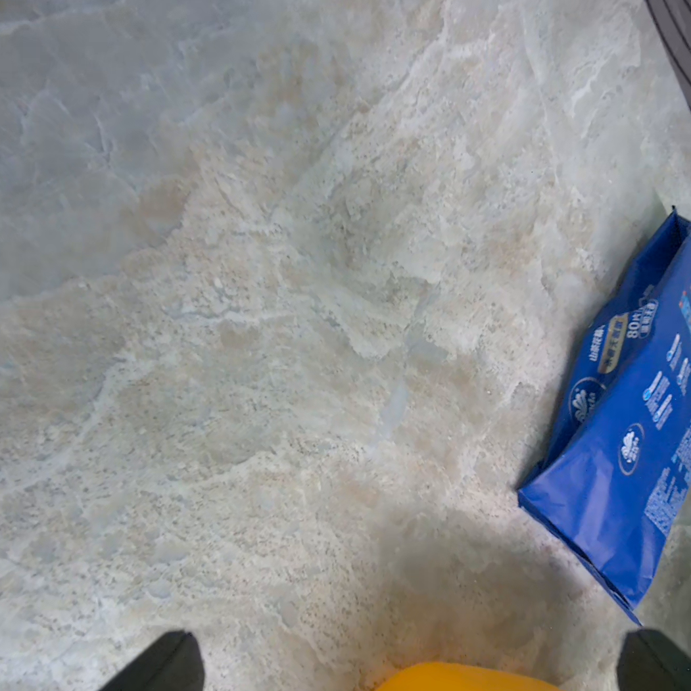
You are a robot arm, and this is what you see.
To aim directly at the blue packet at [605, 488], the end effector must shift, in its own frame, down.
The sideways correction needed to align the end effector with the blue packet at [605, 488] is 10.6 centimeters right.
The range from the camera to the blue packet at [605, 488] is 24.1 centimeters.
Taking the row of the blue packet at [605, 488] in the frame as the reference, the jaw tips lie below it.
